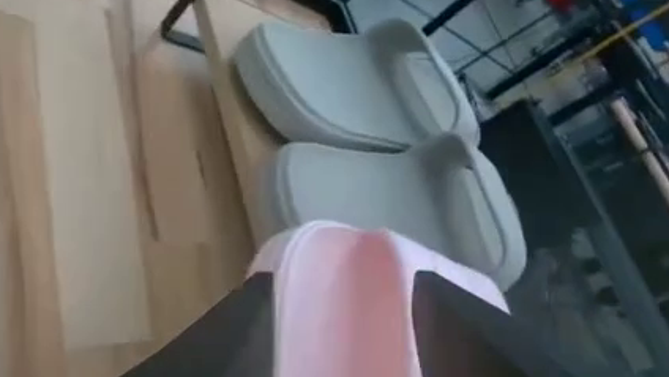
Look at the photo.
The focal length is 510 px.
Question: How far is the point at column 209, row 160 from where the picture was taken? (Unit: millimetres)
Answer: 315 millimeters

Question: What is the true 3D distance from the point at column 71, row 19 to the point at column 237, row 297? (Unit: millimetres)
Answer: 266 millimeters

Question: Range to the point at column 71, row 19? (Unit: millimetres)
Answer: 287 millimeters

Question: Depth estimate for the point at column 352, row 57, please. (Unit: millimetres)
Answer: 362 millimeters

